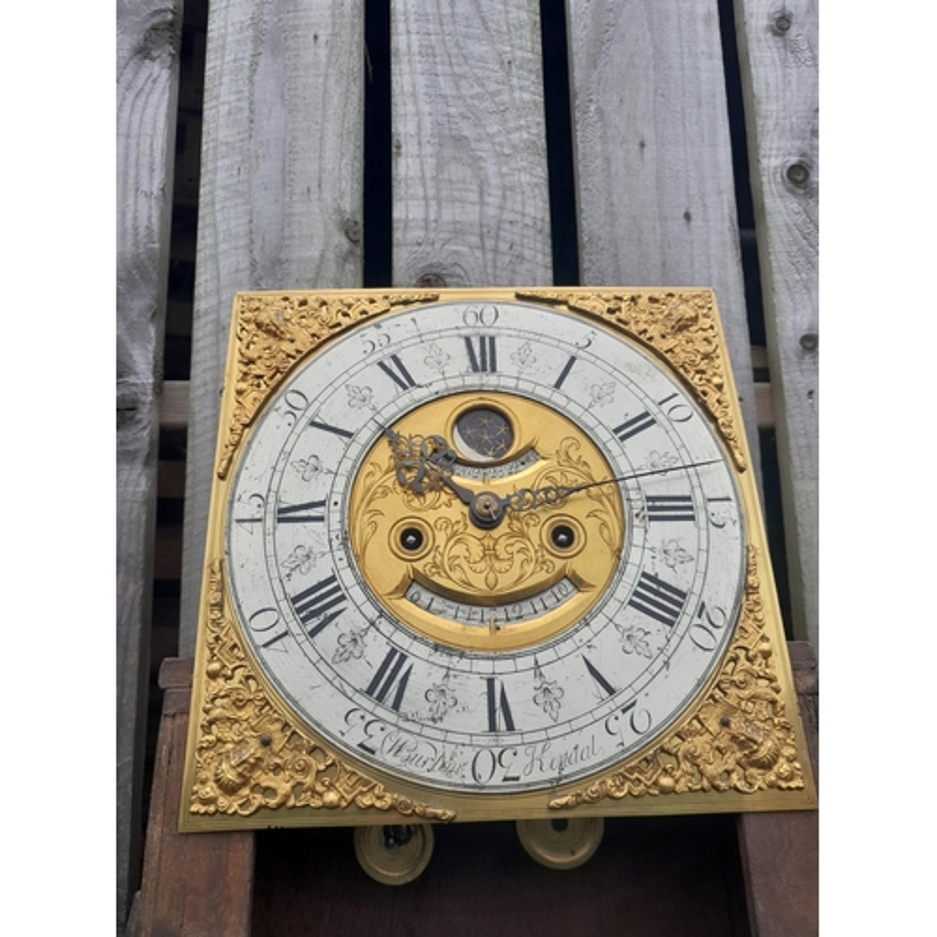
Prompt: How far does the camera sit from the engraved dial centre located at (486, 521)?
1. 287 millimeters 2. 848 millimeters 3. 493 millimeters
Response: 2

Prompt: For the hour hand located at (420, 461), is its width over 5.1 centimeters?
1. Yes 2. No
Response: 2

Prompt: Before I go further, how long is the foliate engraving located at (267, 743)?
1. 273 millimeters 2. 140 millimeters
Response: 2

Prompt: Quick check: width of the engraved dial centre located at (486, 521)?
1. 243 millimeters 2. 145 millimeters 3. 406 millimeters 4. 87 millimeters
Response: 2

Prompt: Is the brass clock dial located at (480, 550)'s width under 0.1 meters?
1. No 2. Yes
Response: 1

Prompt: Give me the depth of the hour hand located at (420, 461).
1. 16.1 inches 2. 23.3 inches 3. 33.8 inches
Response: 3

